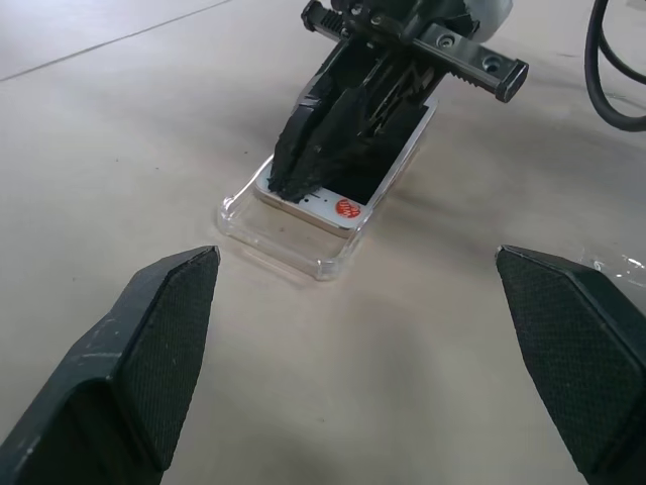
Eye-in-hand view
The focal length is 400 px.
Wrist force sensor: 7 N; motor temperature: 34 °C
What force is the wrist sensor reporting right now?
7 N
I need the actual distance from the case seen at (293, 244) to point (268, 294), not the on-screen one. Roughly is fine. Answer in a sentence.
The distance from the case seen at (293, 244) to point (268, 294) is 3 centimeters.
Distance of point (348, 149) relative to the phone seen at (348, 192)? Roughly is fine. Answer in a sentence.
The Euclidean distance from the phone seen at (348, 192) to point (348, 149) measures 2 centimeters.
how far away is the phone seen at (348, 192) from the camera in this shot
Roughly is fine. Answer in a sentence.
The phone seen at (348, 192) has a depth from the camera of 18 centimeters.
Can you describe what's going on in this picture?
A black robotic gripper reaches down over a white phone with a dark screen and a round red sticker, which sits partly in a clear plastic case on a pale, smooth surface. Two dark, textured gripper fingers stick into the view from the lower left and lower right. A black cable loops in at the upper right.
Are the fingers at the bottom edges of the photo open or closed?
They are open, with a wide gap between them.
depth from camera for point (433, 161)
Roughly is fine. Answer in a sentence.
The camera is separated from point (433, 161) by 21 centimeters.
